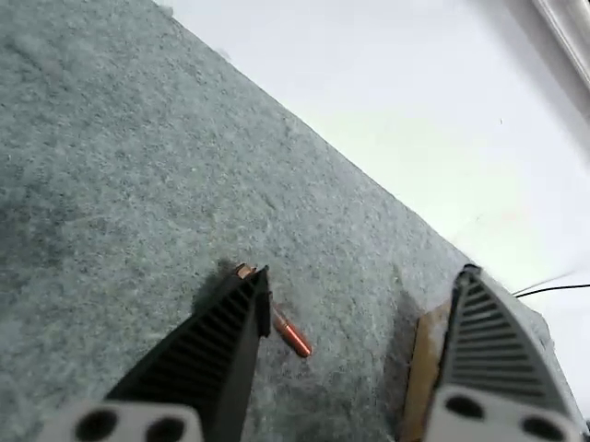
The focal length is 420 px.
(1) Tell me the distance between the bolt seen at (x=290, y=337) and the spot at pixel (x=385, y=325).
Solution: 0.132 m.
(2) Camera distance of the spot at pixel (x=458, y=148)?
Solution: 0.518 m.
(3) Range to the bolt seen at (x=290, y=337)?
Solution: 0.268 m.
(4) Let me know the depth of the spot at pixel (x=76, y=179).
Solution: 0.226 m.
